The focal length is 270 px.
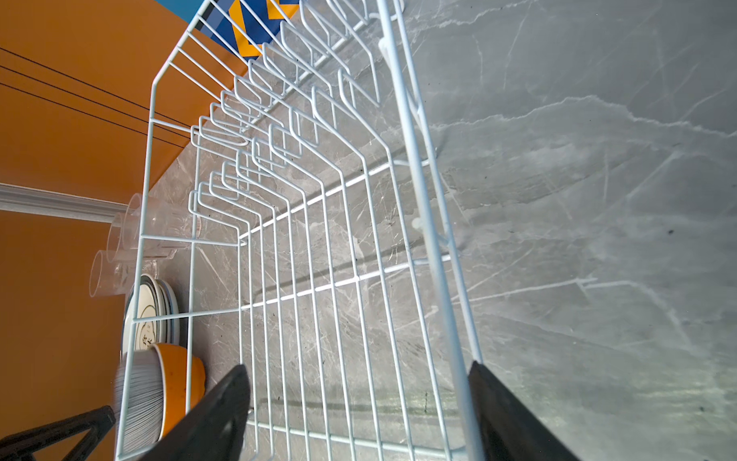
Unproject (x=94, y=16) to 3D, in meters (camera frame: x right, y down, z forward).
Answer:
(-0.381, -0.279, 0.352)

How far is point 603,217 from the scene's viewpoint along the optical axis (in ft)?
0.52

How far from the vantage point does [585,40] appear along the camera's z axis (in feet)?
0.57

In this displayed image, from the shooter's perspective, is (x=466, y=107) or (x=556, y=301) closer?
(x=556, y=301)

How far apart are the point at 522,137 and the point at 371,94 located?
14.8 cm

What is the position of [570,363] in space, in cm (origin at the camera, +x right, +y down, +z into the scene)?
(11.5, 7.1, 16.0)

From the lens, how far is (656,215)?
148 millimetres

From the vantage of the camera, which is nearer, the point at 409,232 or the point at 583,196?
the point at 583,196

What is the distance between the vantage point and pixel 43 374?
0.56 m

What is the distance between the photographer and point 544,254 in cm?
17.3

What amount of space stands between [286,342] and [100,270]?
0.45 m

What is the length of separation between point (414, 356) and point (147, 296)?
0.50m

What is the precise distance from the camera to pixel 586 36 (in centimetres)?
17.4

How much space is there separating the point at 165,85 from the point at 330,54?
0.36m

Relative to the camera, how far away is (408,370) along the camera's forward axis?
8.44 inches

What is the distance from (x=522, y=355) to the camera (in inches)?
6.84

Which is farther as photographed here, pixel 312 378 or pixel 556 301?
pixel 312 378

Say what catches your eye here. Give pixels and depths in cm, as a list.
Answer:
- orange bowl [177,391]: 32.5 cm
